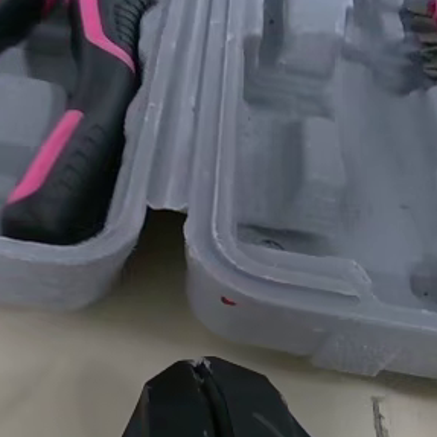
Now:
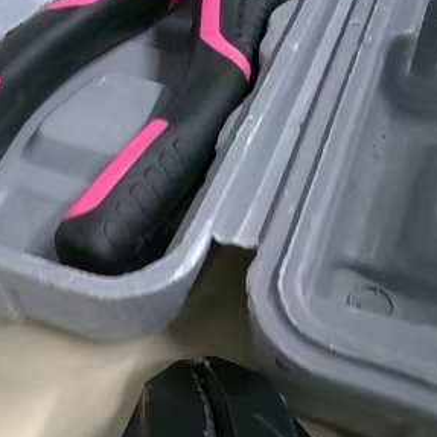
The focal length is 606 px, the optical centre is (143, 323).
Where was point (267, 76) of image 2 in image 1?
[155, 71]
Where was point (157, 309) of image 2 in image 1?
[108, 272]
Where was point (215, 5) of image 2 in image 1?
[94, 11]
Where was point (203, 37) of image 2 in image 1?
[90, 39]
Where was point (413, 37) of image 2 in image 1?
[259, 36]
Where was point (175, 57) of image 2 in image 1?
[55, 59]
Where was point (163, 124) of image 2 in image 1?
[78, 114]
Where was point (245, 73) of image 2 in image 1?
[132, 70]
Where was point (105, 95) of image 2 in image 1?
[3, 94]
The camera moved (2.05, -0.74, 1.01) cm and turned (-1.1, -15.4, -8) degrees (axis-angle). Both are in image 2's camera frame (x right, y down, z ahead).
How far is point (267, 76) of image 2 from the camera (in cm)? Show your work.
Same point in image 1: (155, 71)
Lens distortion: small
With the camera's turn undone = (155, 71) rotated by (1.1, 15.4, 8) degrees = (362, 60)
Parallax in x = 362 - 267 = 95 px
Pixels from centre = 362 - 143 = 219 px
Depth = (focal length × move right - pixels from centre × move ahead) / parallax = (606 × 2.05 - 219 × 1.01) / 95 = (1242.3 - 221.19) / 95 = 1021.11 / 95 = 10.7 cm
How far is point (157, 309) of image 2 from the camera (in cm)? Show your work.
Same point in image 1: (108, 272)
Lens distortion: small
With the camera's turn undone = (108, 272) rotated by (1.1, 15.4, 8) degrees = (281, 266)
Parallax in x = 281 - 157 = 124 px
Pixels from centre = 281 - 143 = 138 px
Depth = (focal length × move right - pixels from centre × move ahead) / parallax = (606 × 2.05 - 138 × 1.01) / 124 = (1242.3 - 139.38) / 124 = 1102.92 / 124 = 8.9 cm
